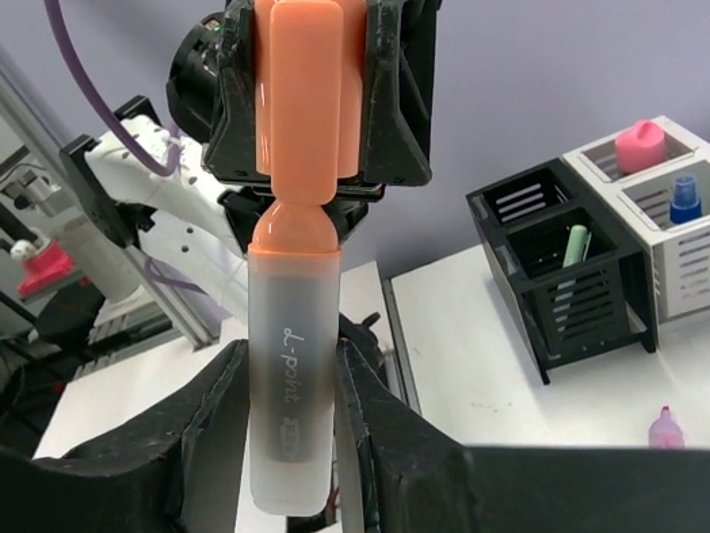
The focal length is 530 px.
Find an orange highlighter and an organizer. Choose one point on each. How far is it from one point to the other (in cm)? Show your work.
Orange highlighter: at (310, 18), depth ≈ 10.2 cm
Organizer: at (576, 312), depth ≈ 49.1 cm
Difference in the image plane ≈ 25.7 cm
Depth difference = 49.1 - 10.2 = 38.9 cm
Straight-line distance = sqrt(difference in the image plane^2 + depth difference^2) = sqrt(25.7^2 + 38.9^2) = 46.6 cm
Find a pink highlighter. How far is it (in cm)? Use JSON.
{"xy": [667, 434], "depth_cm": 43.4}
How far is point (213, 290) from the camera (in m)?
0.50
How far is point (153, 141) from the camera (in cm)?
42.1
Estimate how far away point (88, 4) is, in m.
0.59
